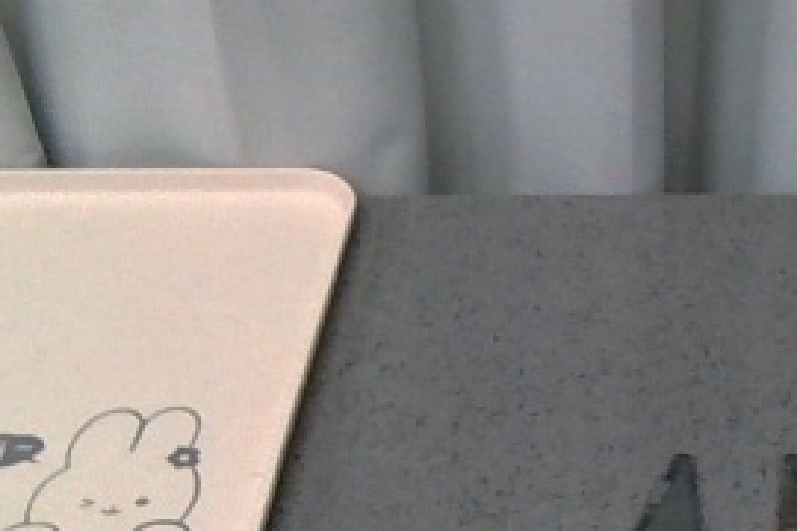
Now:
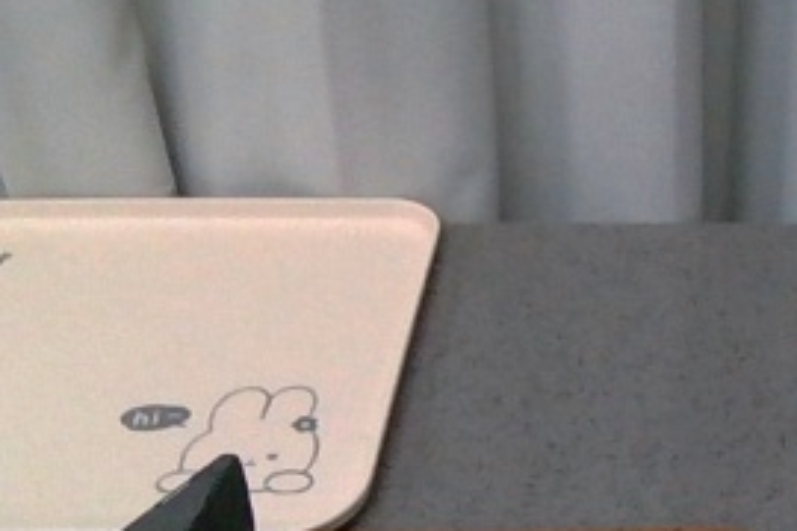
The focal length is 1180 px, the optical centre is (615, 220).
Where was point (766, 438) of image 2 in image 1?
[742, 468]
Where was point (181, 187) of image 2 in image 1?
[49, 154]
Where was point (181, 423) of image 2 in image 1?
[32, 457]
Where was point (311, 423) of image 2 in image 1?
[191, 456]
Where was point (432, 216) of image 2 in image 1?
[347, 189]
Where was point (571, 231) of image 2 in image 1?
[511, 205]
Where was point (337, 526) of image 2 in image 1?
out of view
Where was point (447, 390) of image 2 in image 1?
[359, 410]
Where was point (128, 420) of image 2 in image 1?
out of view
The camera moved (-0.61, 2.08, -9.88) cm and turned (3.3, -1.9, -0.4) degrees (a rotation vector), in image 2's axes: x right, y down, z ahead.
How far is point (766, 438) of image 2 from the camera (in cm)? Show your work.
Same point in image 1: (742, 468)
Lens distortion: small
Without the rotation = (742, 468) rotated by (-3.3, 1.9, 0.4) degrees = (782, 542)
Parallax in y = 542 - 438 = 104 px
Pixels from centre = 542 - 220 = 322 px
Depth = (focal length * move down - pixels from centre * move ahead) / parallax = (1180 * 2.08 - 322 * (-9.88)) / 104 = (2454.4 - (-3181.36)) / 104 = 5635.76 / 104 = 54.2 cm
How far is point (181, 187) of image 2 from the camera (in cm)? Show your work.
Same point in image 1: (49, 154)
Lens distortion: small
Without the rotation = (49, 154) rotated by (-3.3, 1.9, 0.4) degrees = (98, 219)
Parallax in x = 98 - 181 = -83 px
Pixels from centre = 98 - 615 = -517 px
Depth = (focal length * move right - pixels from centre * move ahead) / parallax = (1180 * (-0.61) - (-517) * (-9.88)) / (-83) = (-719.8 - 5107.96) / (-83) = -5827.76 / (-83) = 70.2 cm
